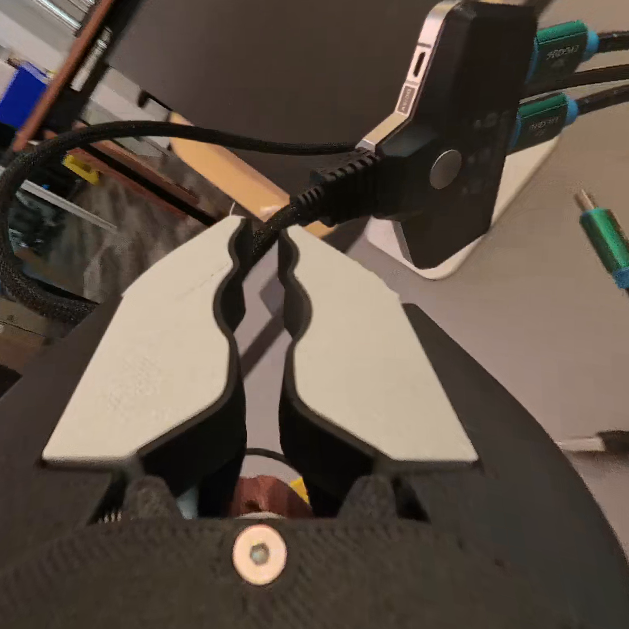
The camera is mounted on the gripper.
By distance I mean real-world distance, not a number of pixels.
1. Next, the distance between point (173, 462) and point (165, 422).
0.6 centimeters.
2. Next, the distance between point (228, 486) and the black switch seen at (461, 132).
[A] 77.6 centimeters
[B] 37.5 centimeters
[B]
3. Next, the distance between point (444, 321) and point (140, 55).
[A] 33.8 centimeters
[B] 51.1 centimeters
[B]
